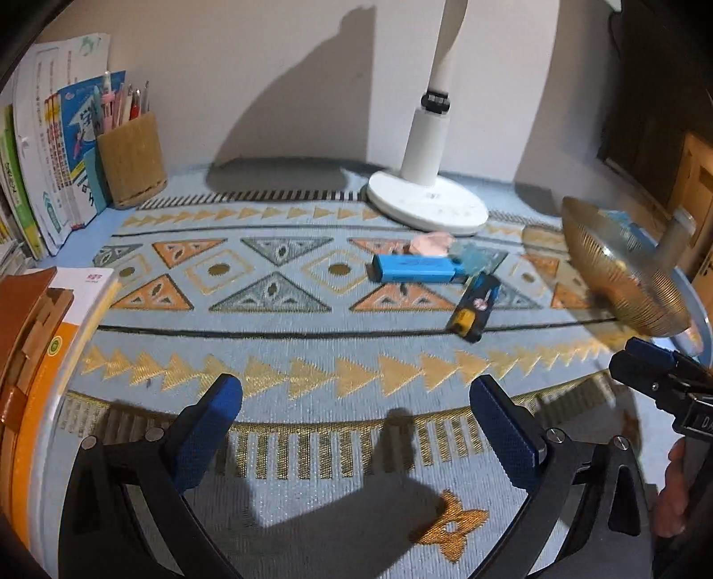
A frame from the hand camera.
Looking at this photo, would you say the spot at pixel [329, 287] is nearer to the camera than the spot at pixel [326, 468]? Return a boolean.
false
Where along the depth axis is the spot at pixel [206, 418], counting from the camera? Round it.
7 cm
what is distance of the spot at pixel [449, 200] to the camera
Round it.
31 cm
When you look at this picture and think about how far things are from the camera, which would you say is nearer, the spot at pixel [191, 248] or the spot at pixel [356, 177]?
the spot at pixel [191, 248]
